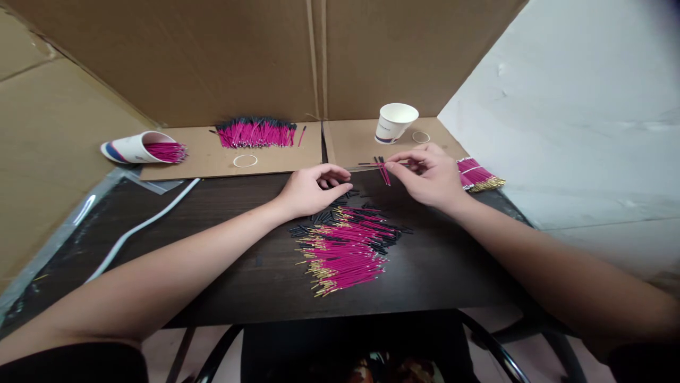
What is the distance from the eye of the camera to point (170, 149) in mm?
340

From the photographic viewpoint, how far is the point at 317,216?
0.301m

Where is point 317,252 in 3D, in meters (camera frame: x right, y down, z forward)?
(-0.025, 0.123, 0.264)

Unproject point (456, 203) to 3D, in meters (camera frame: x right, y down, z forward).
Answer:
(0.170, 0.020, 0.234)

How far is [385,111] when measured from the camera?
0.328 meters

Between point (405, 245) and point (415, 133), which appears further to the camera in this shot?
point (415, 133)

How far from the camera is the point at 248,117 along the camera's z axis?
385 mm

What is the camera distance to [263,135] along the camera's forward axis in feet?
1.227

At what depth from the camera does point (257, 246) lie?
273 mm

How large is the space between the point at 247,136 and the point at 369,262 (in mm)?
402

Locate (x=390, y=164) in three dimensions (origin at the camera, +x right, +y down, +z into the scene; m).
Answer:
(0.093, -0.061, 0.277)

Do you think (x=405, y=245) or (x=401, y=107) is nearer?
(x=405, y=245)

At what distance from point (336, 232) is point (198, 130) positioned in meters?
0.445

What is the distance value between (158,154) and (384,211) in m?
0.466

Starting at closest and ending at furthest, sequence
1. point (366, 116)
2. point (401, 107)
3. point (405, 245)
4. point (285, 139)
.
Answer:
1. point (405, 245)
2. point (401, 107)
3. point (285, 139)
4. point (366, 116)

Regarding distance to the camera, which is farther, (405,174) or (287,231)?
(287,231)

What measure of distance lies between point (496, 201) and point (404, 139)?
0.253 metres

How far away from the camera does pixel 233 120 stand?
389mm

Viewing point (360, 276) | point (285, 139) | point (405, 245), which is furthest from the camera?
point (285, 139)

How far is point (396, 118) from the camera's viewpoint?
1.064 feet

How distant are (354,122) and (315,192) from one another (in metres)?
0.301

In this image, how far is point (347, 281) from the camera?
0.241m

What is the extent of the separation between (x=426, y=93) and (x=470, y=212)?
1.215 ft
